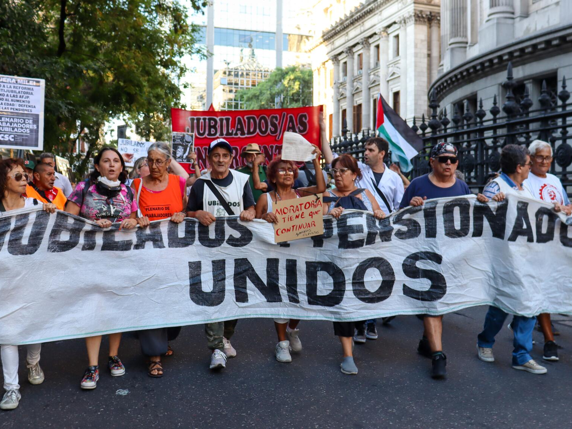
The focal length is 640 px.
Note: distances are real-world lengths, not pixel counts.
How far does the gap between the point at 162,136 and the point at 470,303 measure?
111 ft

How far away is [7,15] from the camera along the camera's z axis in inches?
545

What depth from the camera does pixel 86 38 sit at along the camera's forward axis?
1932 centimetres

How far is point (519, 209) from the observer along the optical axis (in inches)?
217

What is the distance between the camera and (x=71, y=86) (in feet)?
63.8

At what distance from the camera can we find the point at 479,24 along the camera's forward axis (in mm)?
25855

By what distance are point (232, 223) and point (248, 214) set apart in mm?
178

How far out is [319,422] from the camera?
13.9 ft

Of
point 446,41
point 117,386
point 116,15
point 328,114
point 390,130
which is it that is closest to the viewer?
point 117,386

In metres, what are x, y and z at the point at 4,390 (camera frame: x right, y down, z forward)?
(-2.15, 1.35, 5.01)

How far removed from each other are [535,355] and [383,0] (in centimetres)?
5174

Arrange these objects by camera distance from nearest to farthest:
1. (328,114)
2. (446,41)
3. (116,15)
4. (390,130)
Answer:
1. (390,130)
2. (116,15)
3. (446,41)
4. (328,114)

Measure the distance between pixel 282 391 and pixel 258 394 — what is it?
0.64ft

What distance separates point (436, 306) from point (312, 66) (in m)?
72.4

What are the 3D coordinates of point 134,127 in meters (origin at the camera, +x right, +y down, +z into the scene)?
(-8.18, -4.72, 35.04)

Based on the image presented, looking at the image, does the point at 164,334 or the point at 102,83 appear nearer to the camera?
the point at 164,334

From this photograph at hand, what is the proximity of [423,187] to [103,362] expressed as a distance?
10.7 ft

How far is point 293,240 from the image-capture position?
221 inches

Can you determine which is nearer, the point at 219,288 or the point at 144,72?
the point at 219,288

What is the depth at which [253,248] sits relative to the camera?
5.70 m

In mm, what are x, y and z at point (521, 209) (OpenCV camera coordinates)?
(2063, -40, 5517)

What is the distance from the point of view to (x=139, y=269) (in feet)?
17.9

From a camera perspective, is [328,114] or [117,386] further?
[328,114]
